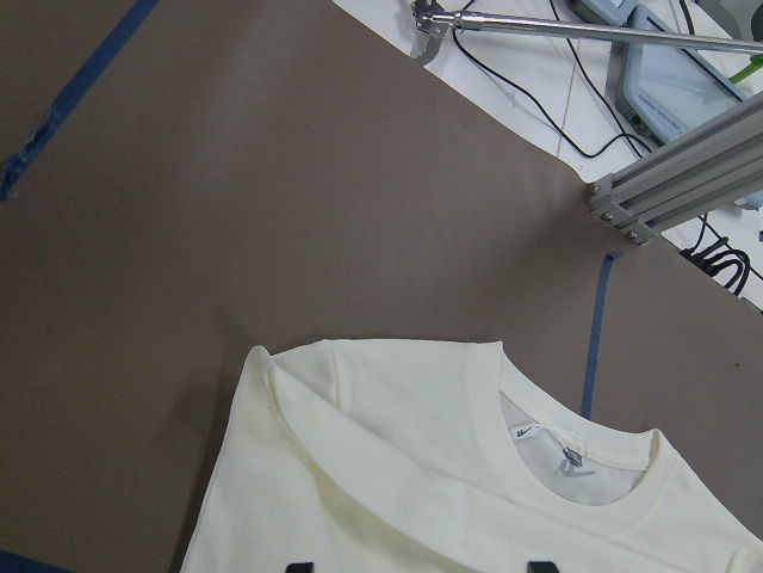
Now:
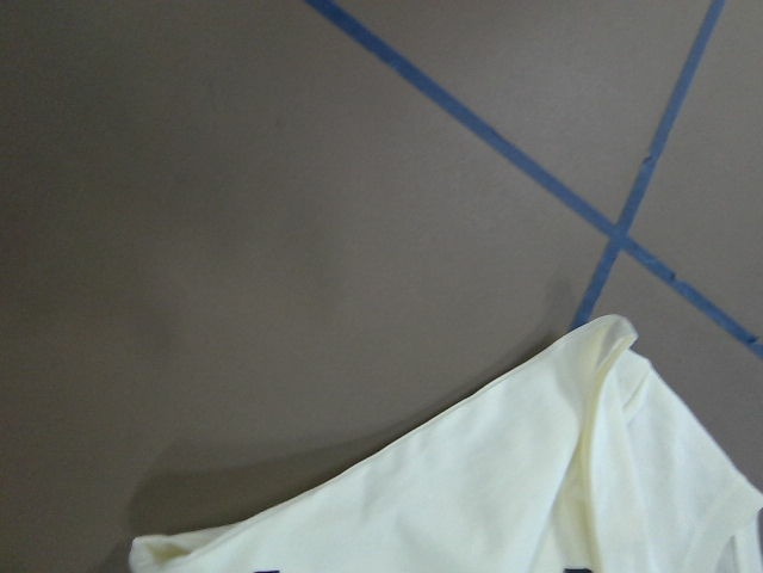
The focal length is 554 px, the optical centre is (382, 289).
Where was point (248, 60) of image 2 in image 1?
out of view
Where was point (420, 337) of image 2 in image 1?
out of view
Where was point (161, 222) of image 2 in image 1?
out of view
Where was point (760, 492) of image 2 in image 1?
out of view
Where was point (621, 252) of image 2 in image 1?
out of view
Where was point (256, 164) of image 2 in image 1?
out of view
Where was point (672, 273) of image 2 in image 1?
out of view
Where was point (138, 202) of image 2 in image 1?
out of view
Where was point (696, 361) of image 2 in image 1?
out of view
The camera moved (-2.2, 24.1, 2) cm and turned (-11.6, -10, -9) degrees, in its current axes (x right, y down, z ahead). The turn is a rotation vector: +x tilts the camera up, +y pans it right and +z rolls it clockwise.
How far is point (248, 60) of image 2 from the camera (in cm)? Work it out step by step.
Match in image 1: out of view, so can't triangulate
Depth ~ 26.3 cm
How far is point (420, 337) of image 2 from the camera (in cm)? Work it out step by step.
Match in image 1: out of view, so can't triangulate
Depth ~ 28.3 cm
